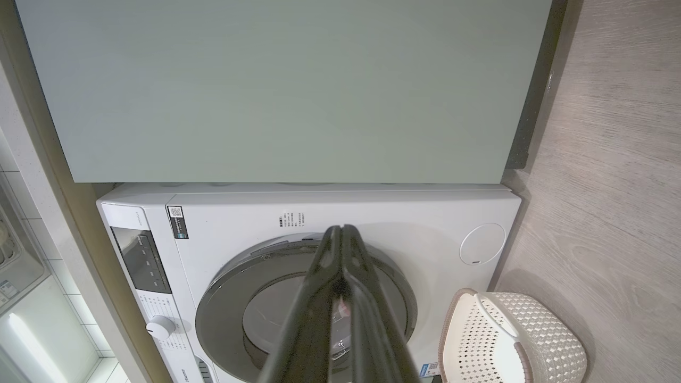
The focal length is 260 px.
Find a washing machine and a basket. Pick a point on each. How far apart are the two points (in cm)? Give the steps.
Washing machine: at (216, 241), depth ~ 50.9 cm
Basket: at (502, 352), depth ~ 66.1 cm
Gap in the image plane ~ 72.8 cm
Depth gap = 66.1 - 50.9 = 15.2 cm
Straight-line distance = sqrt(gap in the image plane**2 + depth gap**2) = sqrt(72.8**2 + 15.2**2) = 74.4 cm
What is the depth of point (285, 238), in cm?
54.4
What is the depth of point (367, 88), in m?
0.44
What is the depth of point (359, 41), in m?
0.41
